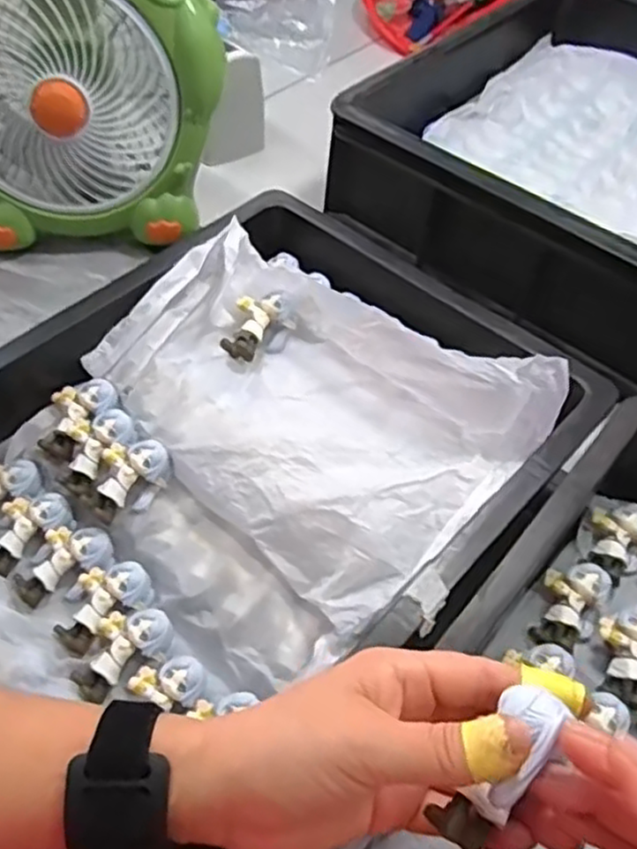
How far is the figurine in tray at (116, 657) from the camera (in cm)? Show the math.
Edges: (78, 691), (166, 614)
True size ≈ 7.0 cm
Size in pixels = sqrt((166 - 78)^2 + (691 - 614)^2) = 117 px
Focal length ≈ 700 px
Depth = focal length * true size / size in pixels = 700 * 7.0 / 117 = 41.9 cm
